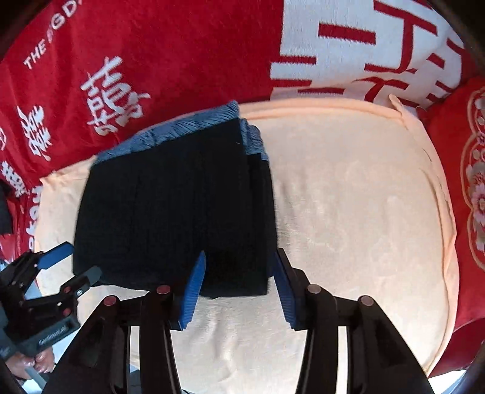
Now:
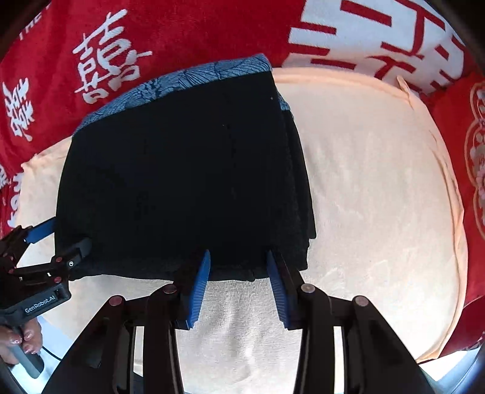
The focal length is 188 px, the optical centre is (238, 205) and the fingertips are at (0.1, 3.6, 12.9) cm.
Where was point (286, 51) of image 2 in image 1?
[269, 86]
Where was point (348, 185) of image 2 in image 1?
[321, 217]
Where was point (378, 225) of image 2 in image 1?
[351, 255]
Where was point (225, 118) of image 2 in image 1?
[202, 162]
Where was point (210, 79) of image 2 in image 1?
[192, 130]
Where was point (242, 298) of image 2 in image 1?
[222, 311]
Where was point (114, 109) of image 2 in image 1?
[122, 151]
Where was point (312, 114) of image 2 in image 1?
[292, 149]
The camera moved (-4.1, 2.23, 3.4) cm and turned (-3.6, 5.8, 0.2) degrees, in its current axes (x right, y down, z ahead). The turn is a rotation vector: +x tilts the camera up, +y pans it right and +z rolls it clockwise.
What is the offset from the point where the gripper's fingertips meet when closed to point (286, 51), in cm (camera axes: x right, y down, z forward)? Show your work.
Match in image 1: (269, 86)
Lens distortion: too large to triangulate
Depth by eye ≈ 17.7 cm
Right of the camera ≈ 6.4 cm
Down from the camera ≈ -20.3 cm
From the fingertips = (right, down, depth) - fingertips = (6.4, -20.3, 17.7) - (0.1, 3.6, 12.9) = (6.3, -23.9, 4.8) cm
Between the fingers? no
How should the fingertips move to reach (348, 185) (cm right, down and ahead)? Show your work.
Match in image 1: (321, 217)
Lens distortion: too large to triangulate
Depth by eye ≈ 17.0 cm
Right of the camera ≈ 11.4 cm
Down from the camera ≈ -2.1 cm
From the fingertips = (right, down, depth) - fingertips = (11.4, -2.1, 17.0) - (0.1, 3.6, 12.9) = (11.3, -5.7, 4.1) cm
Between the fingers? no
